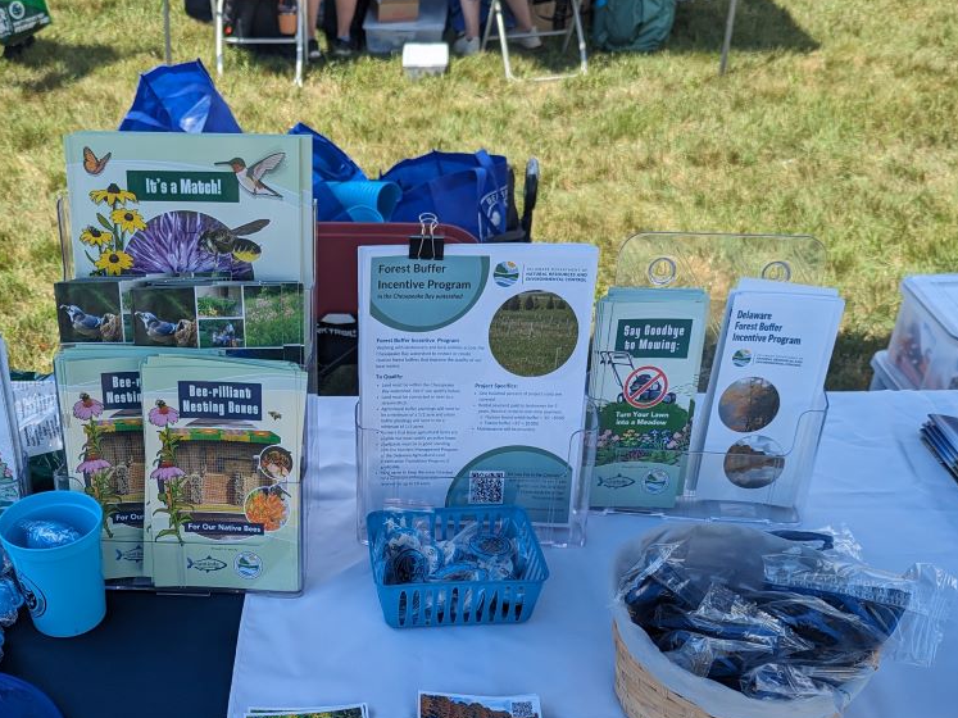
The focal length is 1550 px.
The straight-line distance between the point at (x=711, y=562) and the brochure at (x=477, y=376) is 0.3 m.
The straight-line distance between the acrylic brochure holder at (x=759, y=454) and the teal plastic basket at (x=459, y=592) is 0.3 m.
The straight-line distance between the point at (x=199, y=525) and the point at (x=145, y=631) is 0.1 m.
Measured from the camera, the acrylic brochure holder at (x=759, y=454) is 1.5 m away.
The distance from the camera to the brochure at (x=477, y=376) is 1.4 m.
